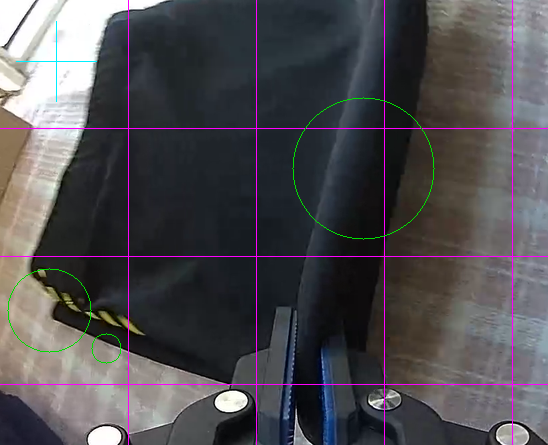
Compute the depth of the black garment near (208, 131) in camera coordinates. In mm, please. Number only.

226

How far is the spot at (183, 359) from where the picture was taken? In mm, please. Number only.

223

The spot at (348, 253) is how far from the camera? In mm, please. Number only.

120

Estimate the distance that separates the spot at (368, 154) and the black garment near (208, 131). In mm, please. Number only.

123

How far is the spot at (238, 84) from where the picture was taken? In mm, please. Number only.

224

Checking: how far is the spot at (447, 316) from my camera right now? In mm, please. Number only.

187

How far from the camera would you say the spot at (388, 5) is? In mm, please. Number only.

138

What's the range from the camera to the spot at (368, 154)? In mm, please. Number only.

127

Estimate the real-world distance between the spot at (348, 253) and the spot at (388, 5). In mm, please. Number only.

97

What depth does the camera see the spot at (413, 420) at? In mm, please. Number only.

70

